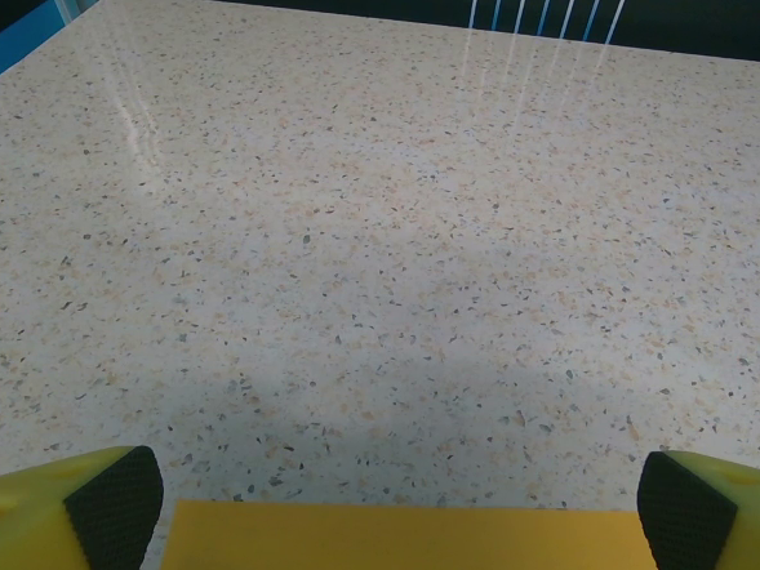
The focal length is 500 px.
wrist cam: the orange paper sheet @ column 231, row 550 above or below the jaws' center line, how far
I'd say 6.4 cm down.
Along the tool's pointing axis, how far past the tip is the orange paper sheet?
I'd say 2.9 cm.
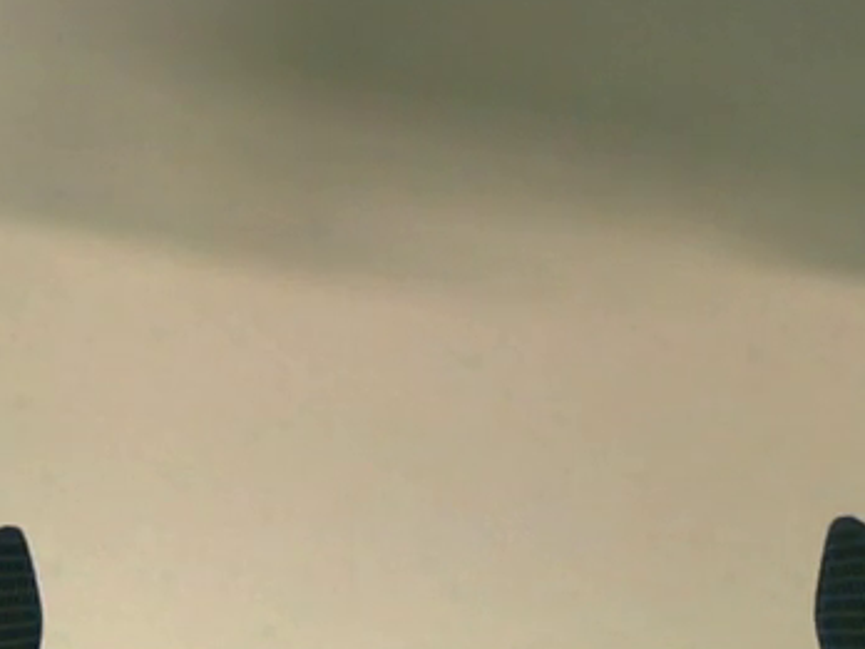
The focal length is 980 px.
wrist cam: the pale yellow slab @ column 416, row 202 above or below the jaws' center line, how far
I'd say 1.7 cm up.
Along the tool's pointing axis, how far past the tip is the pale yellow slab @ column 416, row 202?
I'd say 4.6 cm.
